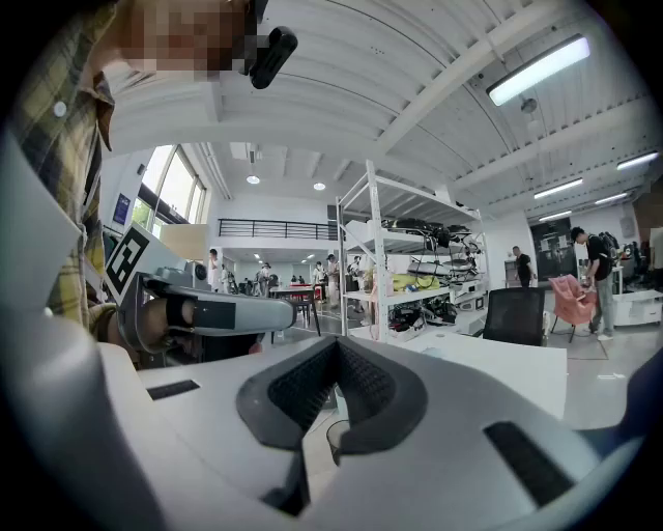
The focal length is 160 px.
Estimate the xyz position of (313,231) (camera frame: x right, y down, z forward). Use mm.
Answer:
(-1128, -1323, 7167)

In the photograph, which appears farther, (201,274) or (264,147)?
(264,147)

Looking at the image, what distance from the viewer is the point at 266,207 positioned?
6518 mm

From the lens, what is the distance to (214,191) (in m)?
5.003

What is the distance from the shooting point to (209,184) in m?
4.533

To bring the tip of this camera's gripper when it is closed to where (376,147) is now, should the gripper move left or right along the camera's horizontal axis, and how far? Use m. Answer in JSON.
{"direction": "right", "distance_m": 0.523}

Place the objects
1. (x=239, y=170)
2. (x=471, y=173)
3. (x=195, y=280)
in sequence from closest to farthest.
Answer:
(x=195, y=280) → (x=471, y=173) → (x=239, y=170)

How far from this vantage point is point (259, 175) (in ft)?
17.650

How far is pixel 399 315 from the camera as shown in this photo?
4.751 feet

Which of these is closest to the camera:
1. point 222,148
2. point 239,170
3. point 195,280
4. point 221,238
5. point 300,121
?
point 195,280

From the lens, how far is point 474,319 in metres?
1.373

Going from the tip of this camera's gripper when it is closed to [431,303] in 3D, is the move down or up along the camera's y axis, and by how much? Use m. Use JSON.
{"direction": "down", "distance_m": 0.458}

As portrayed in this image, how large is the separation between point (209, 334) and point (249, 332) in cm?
3.1

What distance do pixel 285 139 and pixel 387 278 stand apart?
180.0 cm

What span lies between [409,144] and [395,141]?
1.479 feet

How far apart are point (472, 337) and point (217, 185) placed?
7.849m

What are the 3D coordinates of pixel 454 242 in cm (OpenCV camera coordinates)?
(112.5, -17.4, 131.1)

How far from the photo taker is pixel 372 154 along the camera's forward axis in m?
1.785

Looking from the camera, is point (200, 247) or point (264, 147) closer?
point (200, 247)

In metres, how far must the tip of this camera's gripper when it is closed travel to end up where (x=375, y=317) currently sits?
0.947

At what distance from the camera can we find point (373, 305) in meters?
1.018

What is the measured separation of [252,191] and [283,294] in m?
6.350

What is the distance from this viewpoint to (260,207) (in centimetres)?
641.9

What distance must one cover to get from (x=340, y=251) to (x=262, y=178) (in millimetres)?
6017

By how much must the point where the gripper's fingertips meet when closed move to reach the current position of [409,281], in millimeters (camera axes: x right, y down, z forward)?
(603, 124, 1121)

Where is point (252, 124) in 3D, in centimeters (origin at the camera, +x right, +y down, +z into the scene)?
(-92.2, -145.9, 125.5)

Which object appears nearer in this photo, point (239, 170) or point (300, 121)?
point (300, 121)
